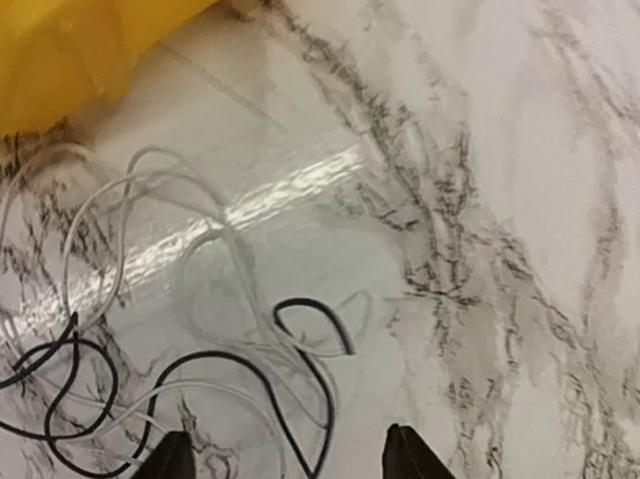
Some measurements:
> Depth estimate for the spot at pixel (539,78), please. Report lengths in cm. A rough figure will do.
21
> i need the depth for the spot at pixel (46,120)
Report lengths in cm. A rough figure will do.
14
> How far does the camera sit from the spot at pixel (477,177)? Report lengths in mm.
196
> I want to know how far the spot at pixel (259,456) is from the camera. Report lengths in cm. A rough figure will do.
16
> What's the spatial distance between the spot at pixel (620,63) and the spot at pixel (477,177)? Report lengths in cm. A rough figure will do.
15
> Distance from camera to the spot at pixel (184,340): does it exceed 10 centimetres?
yes
